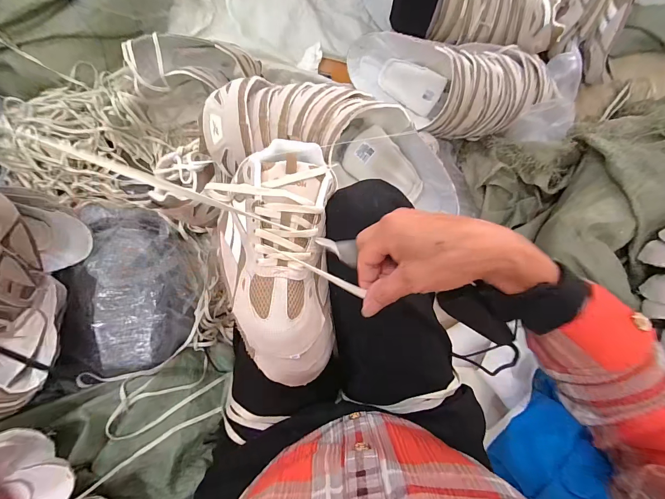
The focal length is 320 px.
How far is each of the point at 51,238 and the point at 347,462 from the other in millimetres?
687

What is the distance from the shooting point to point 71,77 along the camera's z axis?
29.46 inches

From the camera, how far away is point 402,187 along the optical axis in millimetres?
510

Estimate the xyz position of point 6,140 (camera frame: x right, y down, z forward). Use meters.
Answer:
(-0.683, -0.228, 0.665)

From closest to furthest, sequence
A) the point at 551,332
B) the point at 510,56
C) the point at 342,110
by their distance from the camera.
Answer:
the point at 551,332
the point at 342,110
the point at 510,56

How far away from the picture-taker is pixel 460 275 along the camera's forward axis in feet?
0.714

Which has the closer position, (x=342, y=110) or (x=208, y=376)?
(x=342, y=110)

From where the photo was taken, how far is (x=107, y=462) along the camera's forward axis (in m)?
0.554

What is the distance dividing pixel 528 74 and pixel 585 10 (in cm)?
24.0

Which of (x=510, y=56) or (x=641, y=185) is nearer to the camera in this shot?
(x=641, y=185)

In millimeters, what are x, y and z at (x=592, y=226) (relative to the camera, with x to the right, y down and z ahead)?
(478, -42, 585)

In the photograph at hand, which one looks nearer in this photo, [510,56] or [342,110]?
[342,110]

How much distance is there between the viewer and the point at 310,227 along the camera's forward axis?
0.344m

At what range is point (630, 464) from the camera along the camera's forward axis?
22.6cm

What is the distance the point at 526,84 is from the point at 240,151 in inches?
25.65

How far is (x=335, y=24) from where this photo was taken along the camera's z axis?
0.874 meters

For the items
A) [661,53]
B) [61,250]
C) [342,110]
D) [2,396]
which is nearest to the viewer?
[342,110]

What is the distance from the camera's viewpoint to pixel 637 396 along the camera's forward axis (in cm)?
20.7

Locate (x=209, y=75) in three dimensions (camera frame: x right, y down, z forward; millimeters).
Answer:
(-266, -375, 686)

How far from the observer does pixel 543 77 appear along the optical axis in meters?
0.716

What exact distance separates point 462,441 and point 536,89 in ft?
2.431

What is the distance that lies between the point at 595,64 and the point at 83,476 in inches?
53.97

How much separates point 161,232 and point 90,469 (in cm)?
45.3
